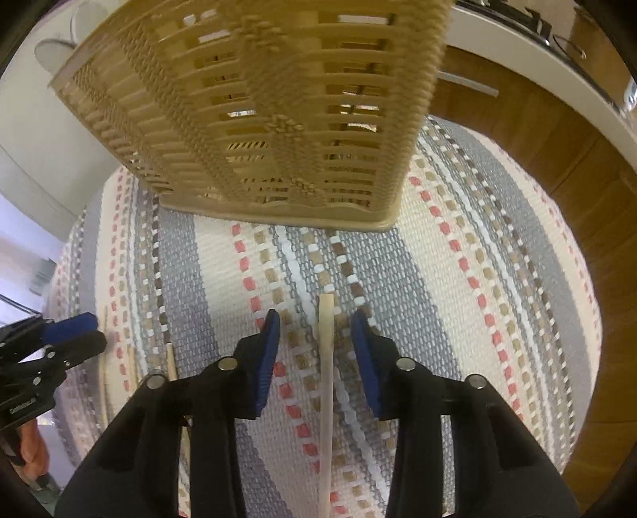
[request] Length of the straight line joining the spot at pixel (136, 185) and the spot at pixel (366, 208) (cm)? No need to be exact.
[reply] 22
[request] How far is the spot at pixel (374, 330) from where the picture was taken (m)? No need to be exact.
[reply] 0.13
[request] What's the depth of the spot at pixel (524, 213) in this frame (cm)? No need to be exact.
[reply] 14
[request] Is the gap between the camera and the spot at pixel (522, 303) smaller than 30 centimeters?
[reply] Yes.
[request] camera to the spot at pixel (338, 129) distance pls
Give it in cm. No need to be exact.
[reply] 8
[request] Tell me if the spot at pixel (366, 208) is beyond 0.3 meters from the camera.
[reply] No.
